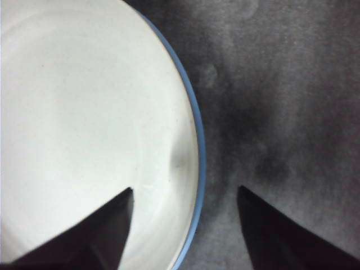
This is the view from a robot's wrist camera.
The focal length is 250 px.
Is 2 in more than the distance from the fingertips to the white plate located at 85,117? no
